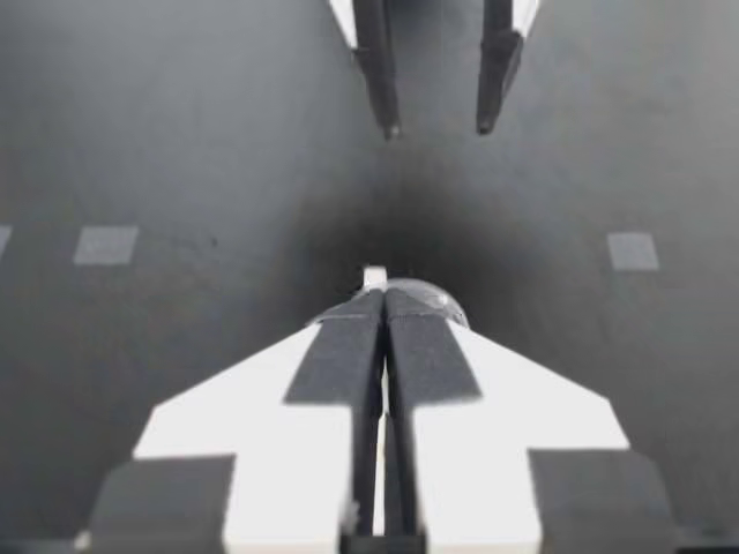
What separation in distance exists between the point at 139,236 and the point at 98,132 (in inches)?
2.63

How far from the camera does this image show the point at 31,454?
0.848 feet

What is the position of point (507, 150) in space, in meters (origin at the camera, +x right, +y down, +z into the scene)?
(0.052, -0.056, 0.337)

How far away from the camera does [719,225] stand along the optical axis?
315 mm

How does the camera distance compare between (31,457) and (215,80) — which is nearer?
(31,457)

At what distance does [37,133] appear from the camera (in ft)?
1.122

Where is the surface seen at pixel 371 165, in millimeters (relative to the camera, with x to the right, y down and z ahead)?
(-10, -48, 331)

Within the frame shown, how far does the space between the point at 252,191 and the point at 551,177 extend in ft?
0.434

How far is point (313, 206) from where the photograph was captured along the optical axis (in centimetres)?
31.8

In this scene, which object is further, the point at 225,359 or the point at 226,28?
the point at 226,28

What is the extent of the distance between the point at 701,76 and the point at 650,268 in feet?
0.397

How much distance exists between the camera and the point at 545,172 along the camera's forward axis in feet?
1.081

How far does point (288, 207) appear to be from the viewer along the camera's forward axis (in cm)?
31.8

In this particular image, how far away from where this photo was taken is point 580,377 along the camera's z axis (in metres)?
0.274

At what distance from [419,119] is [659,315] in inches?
5.53

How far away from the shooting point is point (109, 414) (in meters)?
0.266

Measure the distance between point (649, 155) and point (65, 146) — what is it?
0.267 m

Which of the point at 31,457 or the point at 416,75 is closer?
the point at 31,457

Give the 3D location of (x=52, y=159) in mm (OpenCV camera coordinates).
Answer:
(-154, -51, 333)

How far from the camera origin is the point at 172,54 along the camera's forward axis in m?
0.371

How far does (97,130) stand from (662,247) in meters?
0.258
